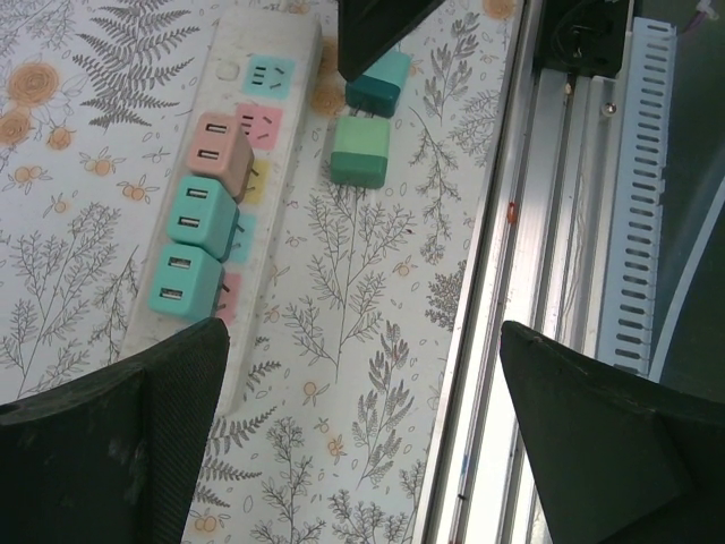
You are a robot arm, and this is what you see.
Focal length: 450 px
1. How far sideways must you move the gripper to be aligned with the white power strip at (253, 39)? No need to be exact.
Left 8 centimeters.
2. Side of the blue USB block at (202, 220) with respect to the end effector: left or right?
Left.
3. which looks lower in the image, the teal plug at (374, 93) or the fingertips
The fingertips.
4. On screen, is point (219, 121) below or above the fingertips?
Above.
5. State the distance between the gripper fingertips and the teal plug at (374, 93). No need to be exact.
24 centimeters.
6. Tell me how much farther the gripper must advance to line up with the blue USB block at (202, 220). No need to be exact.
10 centimeters.
